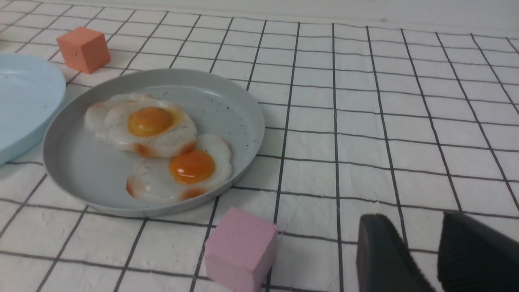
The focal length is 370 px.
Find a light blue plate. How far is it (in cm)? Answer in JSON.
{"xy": [31, 77], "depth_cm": 40.3}
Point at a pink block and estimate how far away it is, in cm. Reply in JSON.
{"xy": [240, 254], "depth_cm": 21.9}
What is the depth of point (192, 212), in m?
0.283
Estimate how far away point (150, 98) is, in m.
0.374
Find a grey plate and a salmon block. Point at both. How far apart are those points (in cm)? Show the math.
Grey plate: at (89, 168), depth ≈ 31.1 cm
Salmon block: at (82, 43), depth ≈ 40.1 cm
Gap across the image ≈ 14.2 cm
Depth gap = 40.1 - 31.1 = 9.0 cm
Straight-line distance = sqrt(gap across the image^2 + depth gap^2) = sqrt(14.2^2 + 9.0^2) = 16.8 cm
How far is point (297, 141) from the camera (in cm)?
34.5
